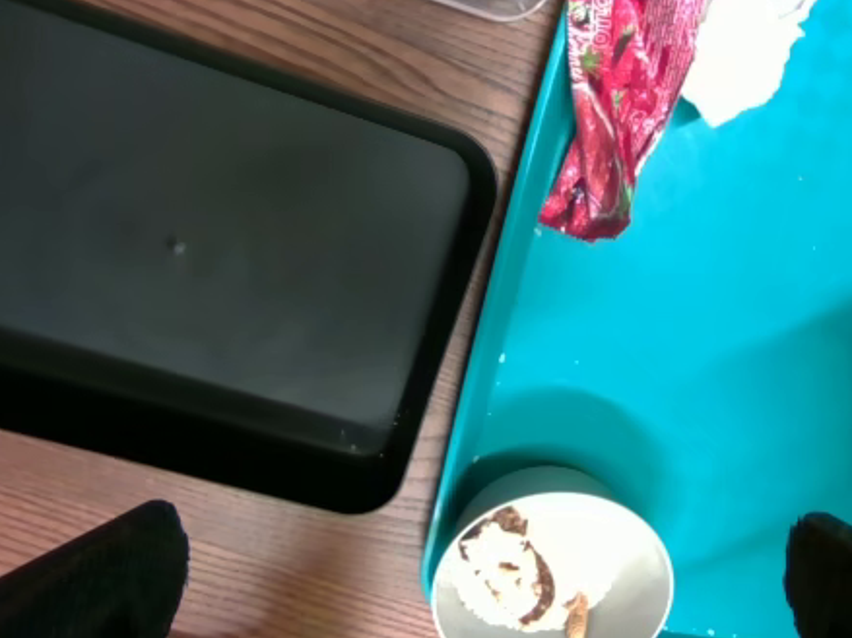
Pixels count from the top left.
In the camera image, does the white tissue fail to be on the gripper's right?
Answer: No
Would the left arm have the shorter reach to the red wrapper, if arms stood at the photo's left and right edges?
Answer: No
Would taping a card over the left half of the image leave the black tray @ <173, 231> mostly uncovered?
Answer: No
